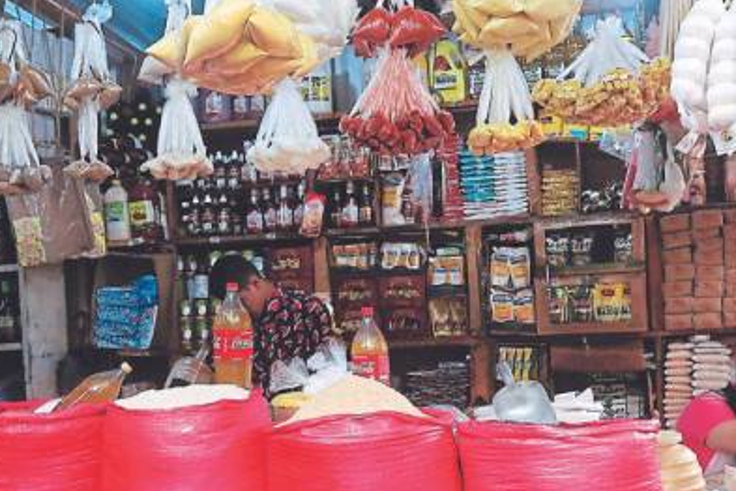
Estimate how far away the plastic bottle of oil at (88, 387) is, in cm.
211.5
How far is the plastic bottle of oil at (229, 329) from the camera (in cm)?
332.2
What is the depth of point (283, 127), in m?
2.740
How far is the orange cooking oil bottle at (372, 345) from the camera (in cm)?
297.3
